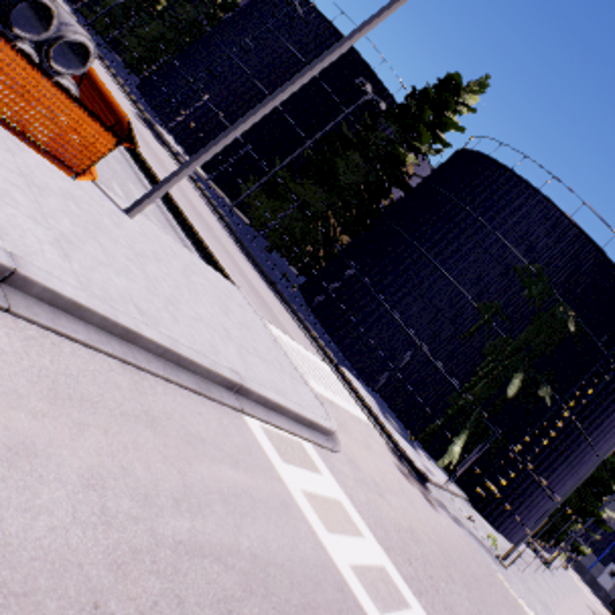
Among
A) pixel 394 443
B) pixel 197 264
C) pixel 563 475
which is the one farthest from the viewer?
pixel 563 475

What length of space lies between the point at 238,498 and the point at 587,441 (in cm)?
2629

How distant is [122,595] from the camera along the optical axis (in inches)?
230

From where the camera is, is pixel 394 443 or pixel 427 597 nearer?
pixel 427 597

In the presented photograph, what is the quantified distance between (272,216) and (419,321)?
1039 centimetres

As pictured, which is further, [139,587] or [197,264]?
[197,264]

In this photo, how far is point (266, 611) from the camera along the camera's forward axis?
756 centimetres

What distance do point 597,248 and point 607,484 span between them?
19071 millimetres

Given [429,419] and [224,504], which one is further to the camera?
[429,419]

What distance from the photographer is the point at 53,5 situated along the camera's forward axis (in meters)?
13.4

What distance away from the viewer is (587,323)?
28659 millimetres

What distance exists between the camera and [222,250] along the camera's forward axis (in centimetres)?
2397

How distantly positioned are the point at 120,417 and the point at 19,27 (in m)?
9.60

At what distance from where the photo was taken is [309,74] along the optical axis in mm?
13608

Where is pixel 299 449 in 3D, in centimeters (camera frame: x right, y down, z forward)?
(0, 257, 1324)

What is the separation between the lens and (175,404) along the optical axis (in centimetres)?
963

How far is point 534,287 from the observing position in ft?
94.5

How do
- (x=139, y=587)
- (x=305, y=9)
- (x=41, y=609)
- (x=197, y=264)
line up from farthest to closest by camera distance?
(x=305, y=9) → (x=197, y=264) → (x=139, y=587) → (x=41, y=609)

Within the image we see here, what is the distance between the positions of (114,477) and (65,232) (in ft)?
14.4

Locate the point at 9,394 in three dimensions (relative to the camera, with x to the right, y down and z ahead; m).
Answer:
(-2.49, 0.67, 6.53)

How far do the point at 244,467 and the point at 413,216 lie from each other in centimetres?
2526

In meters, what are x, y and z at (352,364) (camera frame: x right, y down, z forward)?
(2.30, 2.40, 30.81)

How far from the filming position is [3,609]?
4800mm
